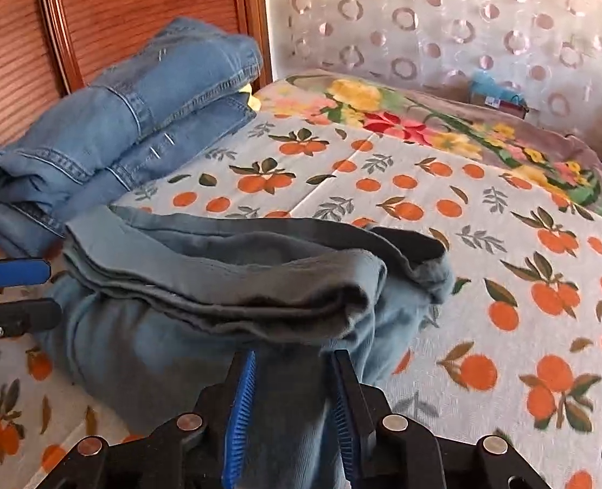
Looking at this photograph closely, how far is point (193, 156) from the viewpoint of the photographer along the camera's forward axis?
30.6 centimetres

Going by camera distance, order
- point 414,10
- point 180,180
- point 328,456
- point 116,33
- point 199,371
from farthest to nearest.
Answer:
point 414,10 > point 116,33 > point 180,180 > point 199,371 > point 328,456

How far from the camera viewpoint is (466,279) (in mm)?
191

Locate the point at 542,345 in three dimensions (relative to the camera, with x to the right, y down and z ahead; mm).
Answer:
(143, 55, 152)

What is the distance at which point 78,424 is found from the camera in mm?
131

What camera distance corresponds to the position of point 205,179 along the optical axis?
0.939 ft

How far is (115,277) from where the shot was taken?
15.9cm

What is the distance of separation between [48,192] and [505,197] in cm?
37.1

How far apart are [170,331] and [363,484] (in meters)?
0.108

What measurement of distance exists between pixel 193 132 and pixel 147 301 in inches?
7.96

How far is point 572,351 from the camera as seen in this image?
14.6cm

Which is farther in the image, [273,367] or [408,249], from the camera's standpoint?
[408,249]

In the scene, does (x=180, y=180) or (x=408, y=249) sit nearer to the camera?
(x=408, y=249)

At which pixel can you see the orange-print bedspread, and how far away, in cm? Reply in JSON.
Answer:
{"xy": [565, 318], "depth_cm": 16.2}

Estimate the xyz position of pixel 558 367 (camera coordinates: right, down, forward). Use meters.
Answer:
(0.149, 0.066, 0.140)

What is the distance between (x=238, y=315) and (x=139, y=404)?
0.217 ft

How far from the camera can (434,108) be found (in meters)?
1.066

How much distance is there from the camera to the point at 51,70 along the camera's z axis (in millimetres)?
564
